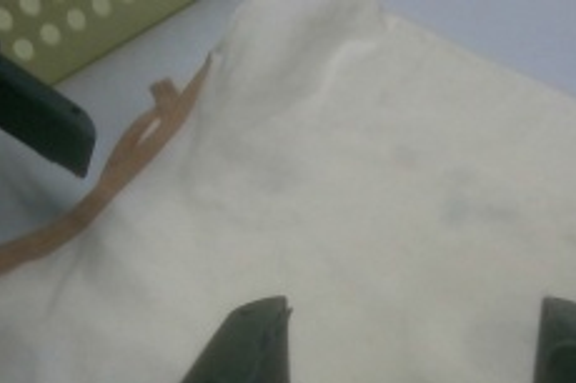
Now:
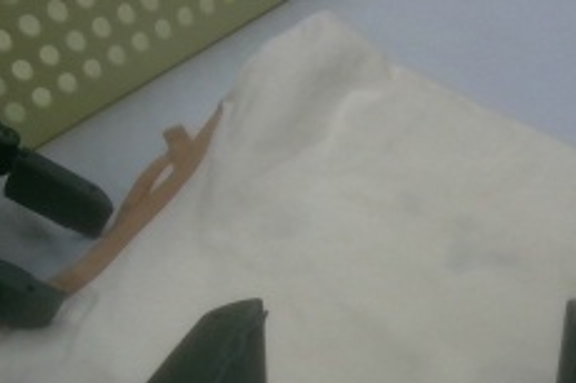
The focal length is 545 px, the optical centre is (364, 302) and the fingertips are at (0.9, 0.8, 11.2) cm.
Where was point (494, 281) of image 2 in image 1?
[490, 236]
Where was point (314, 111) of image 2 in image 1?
[306, 62]
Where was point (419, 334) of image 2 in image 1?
[412, 290]
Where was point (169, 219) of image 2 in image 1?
[155, 173]
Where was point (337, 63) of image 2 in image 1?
[330, 12]
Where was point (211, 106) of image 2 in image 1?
[200, 58]
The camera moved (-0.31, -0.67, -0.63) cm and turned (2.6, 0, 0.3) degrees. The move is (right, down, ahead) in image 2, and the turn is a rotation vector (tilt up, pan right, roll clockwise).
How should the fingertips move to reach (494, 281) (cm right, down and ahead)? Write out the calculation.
Same point in image 1: (490, 236)
Lens distortion: small
Corrected for the turn = (490, 236) rotated by (-2.6, 0, -0.3) degrees = (489, 260)
Disparity in y = 260 - 281 = -21 px
Pixels from centre = 260 - 302 = -42 px
Depth = (focal length × move down - pixels from centre × move ahead) / disparity = (545 × (-0.67) - (-42) × (-0.63)) / (-21) = (-365.15 - 26.46) / (-21) = -391.61 / (-21) = 18.6 cm
Right of the camera = (x - centre x) × depth / focal length = (494 - 364) × 18.6 / 545 = 4.4 cm
Down from the camera = (y - centre y) × depth / focal length = (281 - 302) × 18.6 / 545 = -0.7 cm
Offset = (right, down, depth) - fingertips = (4.4, -0.7, 18.6) - (0.9, 0.8, 11.2) = (3.5, -1.5, 7.4) cm
If I closed now, would that point be between the fingertips? no
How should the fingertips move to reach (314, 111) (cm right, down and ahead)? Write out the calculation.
Same point in image 1: (306, 62)
Lens distortion: small
Corrected for the turn = (306, 62) rotated by (-2.6, 0, -0.3) degrees = (306, 91)
Disparity in y = 91 - 111 = -20 px
Pixels from centre = 91 - 302 = -211 px
Depth = (focal length × move down - pixels from centre × move ahead) / disparity = (545 × (-0.67) - (-211) × (-0.63)) / (-20) = (-365.15 - 132.93) / (-20) = -498.08 / (-20) = 24.9 cm
Right of the camera = (x - centre x) × depth / focal length = (314 - 364) × 24.9 / 545 = -2.3 cm
Down from the camera = (y - centre y) × depth / focal length = (111 - 302) × 24.9 / 545 = -8.7 cm
Offset = (right, down, depth) - fingertips = (-2.3, -8.7, 24.9) - (0.9, 0.8, 11.2) = (-3.2, -9.5, 13.7) cm
If I closed now, would that point be between the fingertips? no
